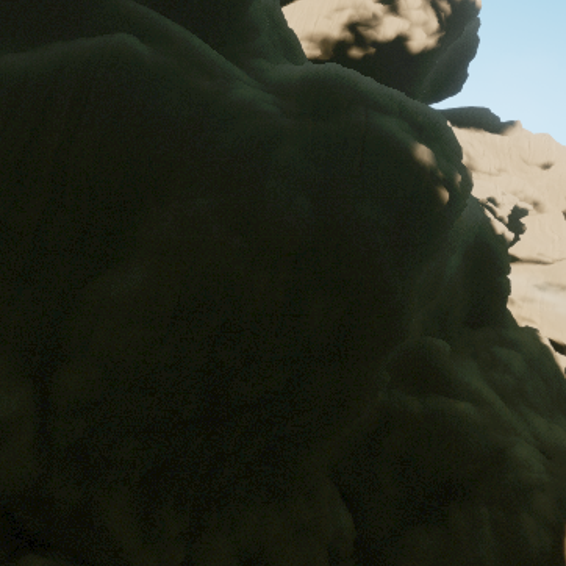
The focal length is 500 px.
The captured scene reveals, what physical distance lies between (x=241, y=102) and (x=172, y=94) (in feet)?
9.78

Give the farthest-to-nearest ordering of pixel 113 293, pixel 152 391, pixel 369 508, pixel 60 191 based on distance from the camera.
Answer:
pixel 369 508
pixel 60 191
pixel 113 293
pixel 152 391

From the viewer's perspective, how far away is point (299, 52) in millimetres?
42073

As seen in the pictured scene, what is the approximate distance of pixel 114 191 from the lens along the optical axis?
2176 centimetres

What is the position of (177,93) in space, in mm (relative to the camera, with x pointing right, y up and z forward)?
(-4459, 8198, 22276)

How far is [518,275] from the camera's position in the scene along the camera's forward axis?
6444cm

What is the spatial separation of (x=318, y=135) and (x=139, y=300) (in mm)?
10632

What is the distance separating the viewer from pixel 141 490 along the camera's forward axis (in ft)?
64.5

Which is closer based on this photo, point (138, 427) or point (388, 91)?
point (138, 427)

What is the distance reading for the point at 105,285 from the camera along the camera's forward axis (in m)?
20.3

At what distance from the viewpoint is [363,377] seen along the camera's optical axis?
21280mm

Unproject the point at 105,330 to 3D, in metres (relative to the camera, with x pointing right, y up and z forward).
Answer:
(-6.45, -1.77, 18.99)

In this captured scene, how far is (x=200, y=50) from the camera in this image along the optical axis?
81.8ft

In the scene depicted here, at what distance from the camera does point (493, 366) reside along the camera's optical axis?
34465 millimetres

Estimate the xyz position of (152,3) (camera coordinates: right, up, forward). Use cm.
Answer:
(-677, 1474, 2748)

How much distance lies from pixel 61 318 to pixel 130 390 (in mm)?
4657

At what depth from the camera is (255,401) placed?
19.1 metres

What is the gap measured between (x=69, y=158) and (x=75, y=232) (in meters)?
2.99

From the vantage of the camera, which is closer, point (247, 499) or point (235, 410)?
point (235, 410)

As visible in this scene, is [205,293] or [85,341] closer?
[205,293]

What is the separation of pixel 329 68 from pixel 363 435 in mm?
19512

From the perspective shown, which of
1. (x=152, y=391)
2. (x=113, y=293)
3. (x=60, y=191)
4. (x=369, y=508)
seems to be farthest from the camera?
(x=369, y=508)

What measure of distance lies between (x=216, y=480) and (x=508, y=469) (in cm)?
1483
